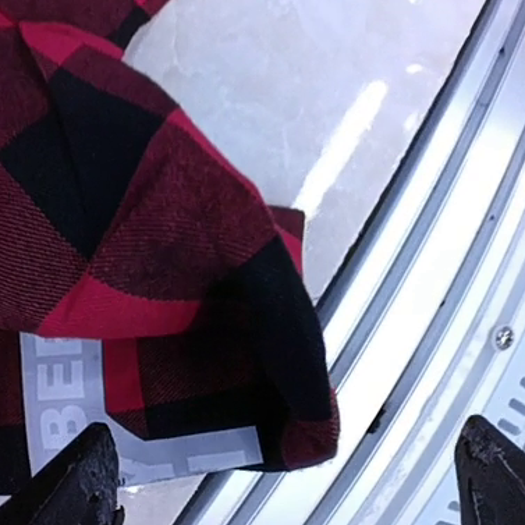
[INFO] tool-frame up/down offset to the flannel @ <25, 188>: 4.3cm up
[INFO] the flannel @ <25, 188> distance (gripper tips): 8.4cm
